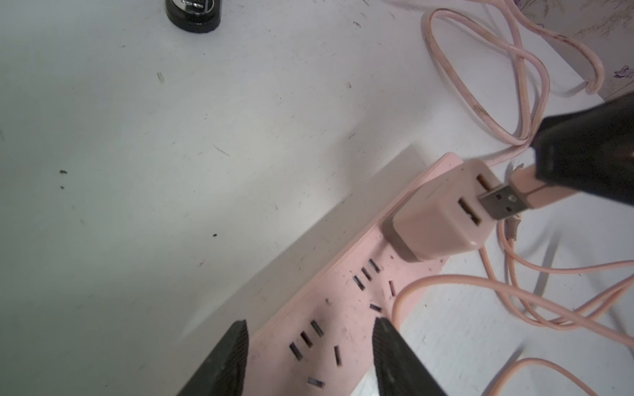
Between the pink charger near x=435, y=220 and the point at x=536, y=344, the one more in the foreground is the pink charger near x=435, y=220.
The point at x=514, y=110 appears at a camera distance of two hundred seventy-five millimetres.
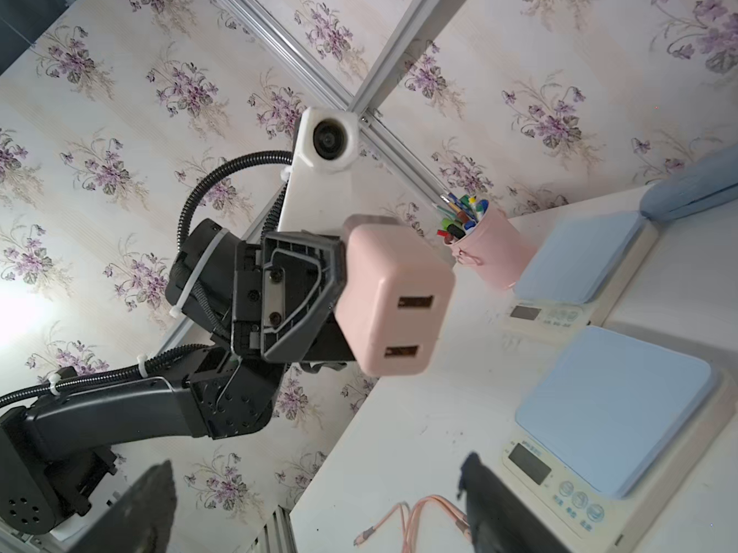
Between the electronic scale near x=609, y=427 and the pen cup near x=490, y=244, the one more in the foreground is the electronic scale.
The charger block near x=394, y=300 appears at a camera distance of one hundred thirty-two millimetres.
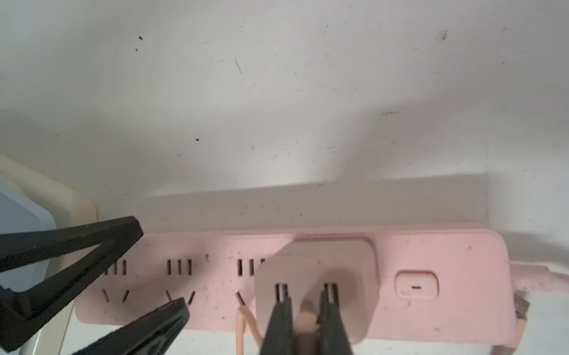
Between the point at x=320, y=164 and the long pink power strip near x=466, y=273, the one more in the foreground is the long pink power strip near x=466, y=273.
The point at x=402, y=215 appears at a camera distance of one hundred eighty-six millimetres.
